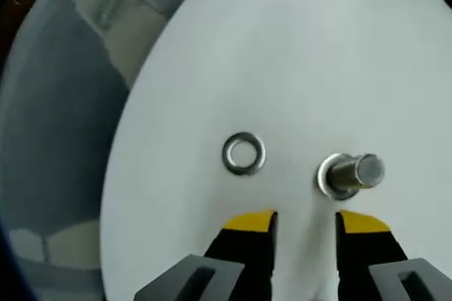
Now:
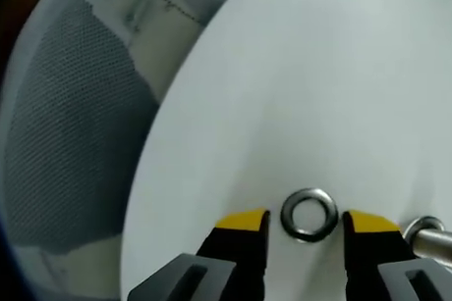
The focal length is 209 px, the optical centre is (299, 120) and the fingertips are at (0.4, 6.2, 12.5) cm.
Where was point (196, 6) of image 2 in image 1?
[161, 1]
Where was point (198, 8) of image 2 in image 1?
[163, 3]
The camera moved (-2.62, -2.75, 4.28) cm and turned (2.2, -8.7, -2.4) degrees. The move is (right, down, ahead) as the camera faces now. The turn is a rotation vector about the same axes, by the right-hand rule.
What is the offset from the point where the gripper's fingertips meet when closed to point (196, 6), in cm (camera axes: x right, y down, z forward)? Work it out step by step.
In image 1: (161, 1)
Lens distortion: too large to triangulate
Estimated depth ≈ 18.3 cm
Right of the camera ≈ -11.3 cm
Down from the camera ≈ -12.6 cm
Offset = (right, down, depth) − fingertips = (-11.3, -12.6, 18.3) − (0.4, 6.2, 12.5) = (-11.7, -18.8, 5.8) cm
Is that point where the fingertips would close? no
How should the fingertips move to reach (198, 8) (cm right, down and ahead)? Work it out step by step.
In image 1: (163, 3)
Lens distortion: too large to triangulate
Estimated depth ≈ 18.6 cm
Right of the camera ≈ -11.0 cm
Down from the camera ≈ -12.4 cm
Offset = (right, down, depth) − fingertips = (-11.0, -12.4, 18.6) − (0.4, 6.2, 12.5) = (-11.4, -18.6, 6.1) cm
Is that point where the fingertips would close? no
